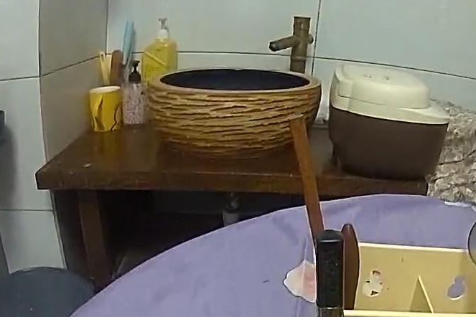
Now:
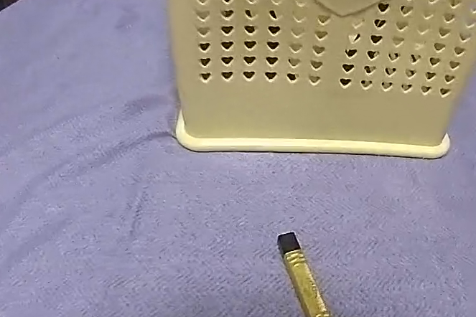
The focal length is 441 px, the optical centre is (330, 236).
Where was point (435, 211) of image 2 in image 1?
out of view
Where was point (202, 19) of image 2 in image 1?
out of view
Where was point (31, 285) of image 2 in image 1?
out of view
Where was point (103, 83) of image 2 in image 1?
out of view
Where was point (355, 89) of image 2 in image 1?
out of view
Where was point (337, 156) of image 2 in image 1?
out of view
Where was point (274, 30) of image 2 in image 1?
out of view
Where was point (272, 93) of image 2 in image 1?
out of view
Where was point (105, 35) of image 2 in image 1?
out of view
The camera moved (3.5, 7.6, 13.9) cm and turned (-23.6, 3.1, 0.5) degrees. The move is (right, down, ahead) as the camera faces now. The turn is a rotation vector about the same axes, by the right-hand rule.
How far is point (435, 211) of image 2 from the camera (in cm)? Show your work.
In image 1: out of view, so can't triangulate
Depth ≈ 18.5 cm
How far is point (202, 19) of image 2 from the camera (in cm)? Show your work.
In image 1: out of view, so can't triangulate
Depth ≈ 14.2 cm
